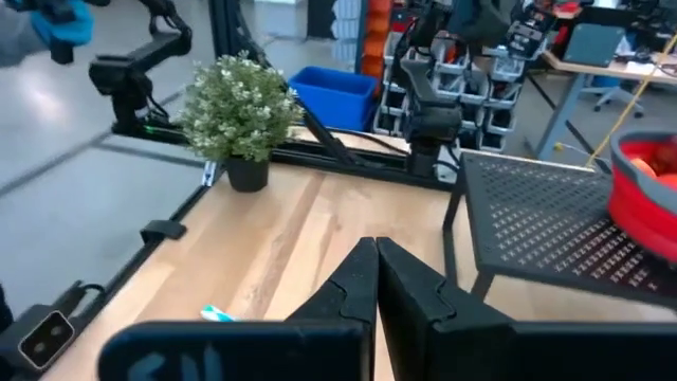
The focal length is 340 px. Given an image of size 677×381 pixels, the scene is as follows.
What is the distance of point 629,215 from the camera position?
13.06 inches

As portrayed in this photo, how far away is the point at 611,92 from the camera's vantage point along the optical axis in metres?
3.615

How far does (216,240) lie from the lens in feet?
1.629

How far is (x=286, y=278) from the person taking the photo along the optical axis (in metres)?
0.449

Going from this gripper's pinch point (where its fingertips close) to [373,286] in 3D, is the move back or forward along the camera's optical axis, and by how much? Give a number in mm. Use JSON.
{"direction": "back", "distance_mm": 38}

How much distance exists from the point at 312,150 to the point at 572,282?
19.52 inches

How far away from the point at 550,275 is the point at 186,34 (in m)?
0.905

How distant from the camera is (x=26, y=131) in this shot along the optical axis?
231.6cm

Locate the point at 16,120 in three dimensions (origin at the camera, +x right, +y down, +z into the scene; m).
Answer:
(-2.333, -0.522, 2.436)

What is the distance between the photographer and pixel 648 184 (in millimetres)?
288

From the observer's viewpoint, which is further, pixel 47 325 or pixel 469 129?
pixel 469 129

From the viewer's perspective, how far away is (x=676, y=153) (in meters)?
0.367

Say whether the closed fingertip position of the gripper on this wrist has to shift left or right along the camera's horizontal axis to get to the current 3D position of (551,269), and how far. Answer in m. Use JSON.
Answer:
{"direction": "right", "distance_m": 0.185}

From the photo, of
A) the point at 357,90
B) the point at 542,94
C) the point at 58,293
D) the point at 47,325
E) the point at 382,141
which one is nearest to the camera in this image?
the point at 47,325

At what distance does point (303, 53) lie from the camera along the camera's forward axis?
415.8cm

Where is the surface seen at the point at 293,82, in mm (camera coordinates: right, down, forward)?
(-330, -785, 2424)

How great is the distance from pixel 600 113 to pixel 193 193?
413.8cm

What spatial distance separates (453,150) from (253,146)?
1.296 feet

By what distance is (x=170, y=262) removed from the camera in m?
0.456

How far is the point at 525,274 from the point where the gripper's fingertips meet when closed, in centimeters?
26.2

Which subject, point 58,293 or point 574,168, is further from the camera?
point 58,293

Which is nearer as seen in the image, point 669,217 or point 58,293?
point 669,217

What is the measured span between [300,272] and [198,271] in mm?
135

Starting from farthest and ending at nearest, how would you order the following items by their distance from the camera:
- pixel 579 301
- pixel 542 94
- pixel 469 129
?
pixel 542 94, pixel 469 129, pixel 579 301

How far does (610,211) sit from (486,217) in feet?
0.460

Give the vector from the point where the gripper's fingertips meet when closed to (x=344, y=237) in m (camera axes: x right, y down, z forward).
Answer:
(-0.004, 0.050, 0.411)

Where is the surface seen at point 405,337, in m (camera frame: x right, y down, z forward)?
(0.014, 0.030, 0.071)
